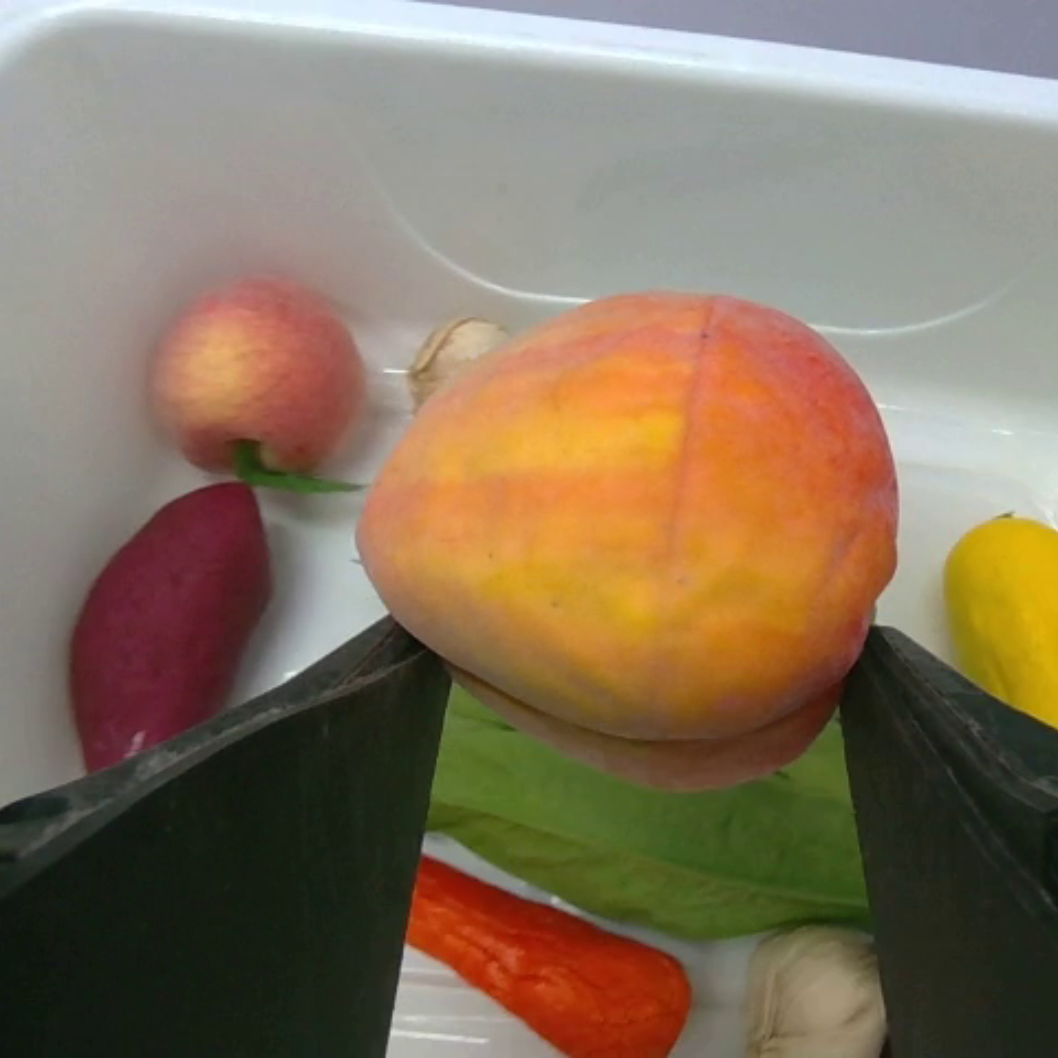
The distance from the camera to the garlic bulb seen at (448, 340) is 0.347 metres.
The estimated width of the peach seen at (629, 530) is 0.063 metres.
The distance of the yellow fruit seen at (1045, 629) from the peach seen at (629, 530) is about 0.249 metres.
